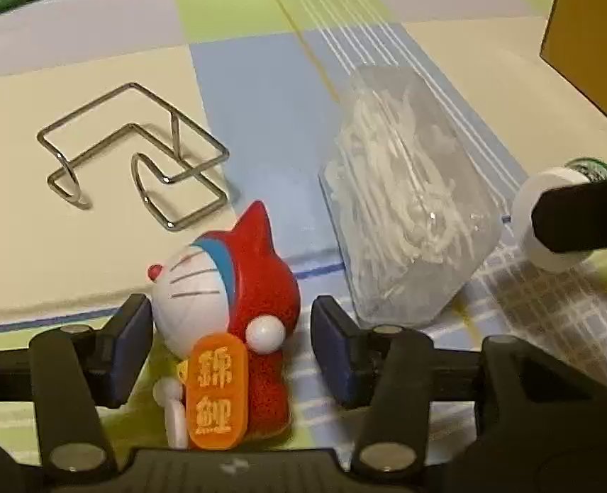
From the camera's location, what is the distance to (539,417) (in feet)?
0.233

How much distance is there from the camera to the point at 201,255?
0.474 ft

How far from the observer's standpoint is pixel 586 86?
302mm

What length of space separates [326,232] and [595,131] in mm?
193

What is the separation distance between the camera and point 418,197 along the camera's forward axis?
0.531ft

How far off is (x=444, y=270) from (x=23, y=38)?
0.297m

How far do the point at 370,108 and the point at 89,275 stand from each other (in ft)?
0.398

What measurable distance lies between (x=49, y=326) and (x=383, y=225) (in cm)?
12.1

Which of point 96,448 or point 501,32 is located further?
point 501,32

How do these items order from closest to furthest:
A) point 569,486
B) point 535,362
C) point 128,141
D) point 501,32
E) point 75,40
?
1. point 569,486
2. point 535,362
3. point 128,141
4. point 75,40
5. point 501,32

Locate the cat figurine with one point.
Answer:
(227,324)

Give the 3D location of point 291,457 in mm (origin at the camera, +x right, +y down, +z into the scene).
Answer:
(-1, 28, 66)

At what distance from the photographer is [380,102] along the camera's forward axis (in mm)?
186

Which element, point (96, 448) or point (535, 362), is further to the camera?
point (535, 362)

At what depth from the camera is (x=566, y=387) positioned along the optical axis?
0.082 metres

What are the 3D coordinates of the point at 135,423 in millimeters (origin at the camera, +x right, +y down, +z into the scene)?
(-51, 57, 154)

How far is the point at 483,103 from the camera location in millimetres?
286

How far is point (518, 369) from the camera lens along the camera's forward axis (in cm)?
9.1
